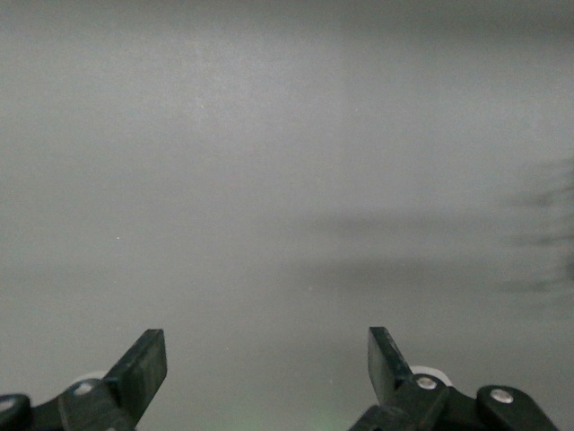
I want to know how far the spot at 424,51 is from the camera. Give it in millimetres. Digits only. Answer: 494
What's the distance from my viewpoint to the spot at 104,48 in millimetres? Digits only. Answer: 499
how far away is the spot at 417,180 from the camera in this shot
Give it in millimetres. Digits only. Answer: 535
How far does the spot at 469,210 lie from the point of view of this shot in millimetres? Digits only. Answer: 544
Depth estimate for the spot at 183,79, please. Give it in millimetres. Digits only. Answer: 507
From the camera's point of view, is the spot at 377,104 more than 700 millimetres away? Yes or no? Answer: no
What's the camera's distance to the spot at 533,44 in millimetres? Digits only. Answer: 490
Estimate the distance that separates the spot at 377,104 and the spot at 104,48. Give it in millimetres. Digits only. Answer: 405
